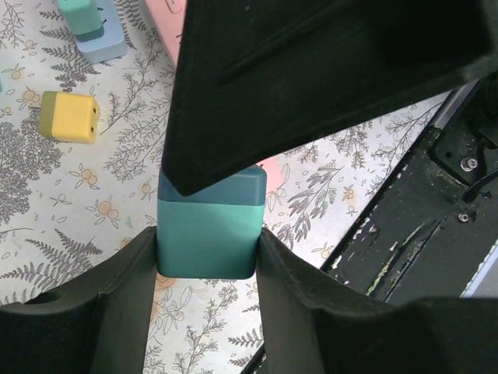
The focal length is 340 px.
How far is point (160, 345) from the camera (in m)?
0.308
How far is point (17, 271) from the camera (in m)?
0.306
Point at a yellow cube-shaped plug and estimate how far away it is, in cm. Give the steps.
Position in the image: (70, 109)
Edges: (66, 141), (72, 93)
Span in the image = √((72 - 66)² + (141 - 93)²) = 48 px
Actual span ≈ 4.3 cm
Depth = focal length · actual span / span in the image = 340 · 4.3 / 48 = 30.5 cm
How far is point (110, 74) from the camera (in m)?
0.329
